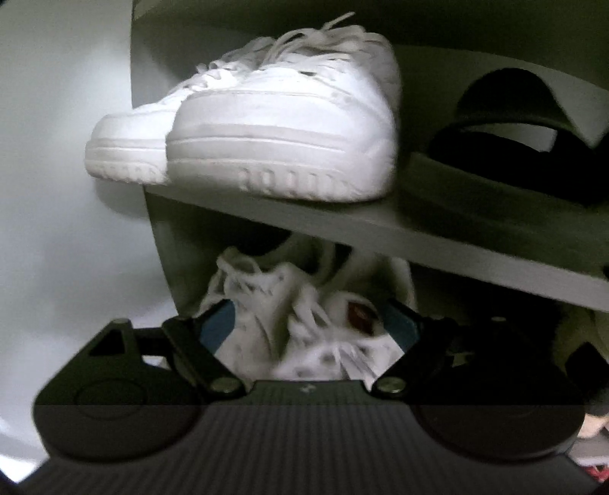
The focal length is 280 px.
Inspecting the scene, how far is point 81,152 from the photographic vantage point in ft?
0.516

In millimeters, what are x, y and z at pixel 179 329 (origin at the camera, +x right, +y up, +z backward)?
(-41, -30, -81)

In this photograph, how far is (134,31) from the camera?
0.516ft

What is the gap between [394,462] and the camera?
3.5 cm

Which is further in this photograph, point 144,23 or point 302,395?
point 144,23

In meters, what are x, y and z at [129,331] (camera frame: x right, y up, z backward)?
(-0.058, -0.031, -0.075)

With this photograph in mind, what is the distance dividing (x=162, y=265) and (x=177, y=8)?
0.808 feet

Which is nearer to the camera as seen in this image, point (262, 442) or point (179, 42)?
point (262, 442)

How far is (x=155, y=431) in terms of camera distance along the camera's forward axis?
4.0 centimetres

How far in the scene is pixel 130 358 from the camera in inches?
2.37

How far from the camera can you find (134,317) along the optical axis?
0.755 ft

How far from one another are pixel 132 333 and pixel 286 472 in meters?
0.066

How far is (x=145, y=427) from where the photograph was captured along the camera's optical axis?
0.040 m

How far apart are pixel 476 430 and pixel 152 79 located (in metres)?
0.282

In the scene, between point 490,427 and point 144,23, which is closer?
point 490,427

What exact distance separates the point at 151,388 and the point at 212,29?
295mm

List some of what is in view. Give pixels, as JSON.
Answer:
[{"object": "shelf board", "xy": [380, 228]}, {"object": "black slide", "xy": [513, 160]}]

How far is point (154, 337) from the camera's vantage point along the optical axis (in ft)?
0.250
